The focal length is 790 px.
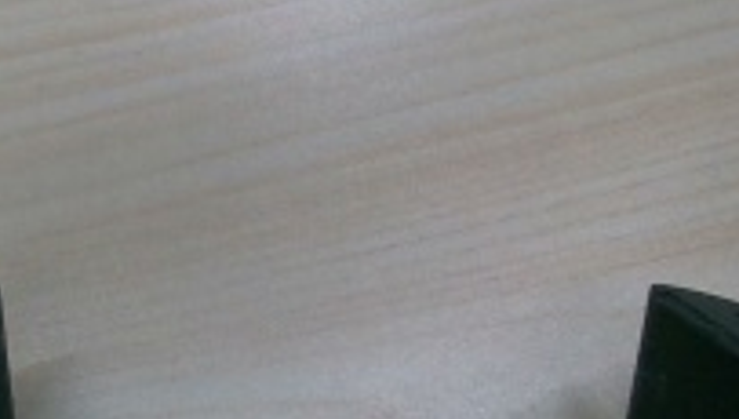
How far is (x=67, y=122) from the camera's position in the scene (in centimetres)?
12.5

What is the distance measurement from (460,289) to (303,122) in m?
0.038

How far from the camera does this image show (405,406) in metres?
0.106

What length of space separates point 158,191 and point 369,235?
33mm

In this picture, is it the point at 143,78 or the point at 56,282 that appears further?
the point at 143,78

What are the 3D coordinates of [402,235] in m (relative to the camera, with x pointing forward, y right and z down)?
(0.122, 0.004, 0.004)

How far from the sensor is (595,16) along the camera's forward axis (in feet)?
0.504

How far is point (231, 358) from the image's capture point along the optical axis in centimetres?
10.6

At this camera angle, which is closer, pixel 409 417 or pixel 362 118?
pixel 409 417

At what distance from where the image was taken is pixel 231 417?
102mm

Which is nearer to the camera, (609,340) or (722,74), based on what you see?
(609,340)

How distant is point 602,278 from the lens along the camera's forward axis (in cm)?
12.2

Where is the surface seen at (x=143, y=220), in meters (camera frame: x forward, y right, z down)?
(0.117, -0.034, 0.002)

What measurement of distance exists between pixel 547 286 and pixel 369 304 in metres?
0.027

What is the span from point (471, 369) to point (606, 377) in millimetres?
19

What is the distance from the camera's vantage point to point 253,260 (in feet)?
0.379

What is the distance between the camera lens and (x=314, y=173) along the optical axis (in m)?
0.126

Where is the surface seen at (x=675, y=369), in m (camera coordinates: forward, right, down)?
(0.084, 0.030, 0.016)

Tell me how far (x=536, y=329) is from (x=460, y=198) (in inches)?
0.94

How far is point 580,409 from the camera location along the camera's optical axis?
0.110 m

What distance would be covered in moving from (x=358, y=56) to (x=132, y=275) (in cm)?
5.7
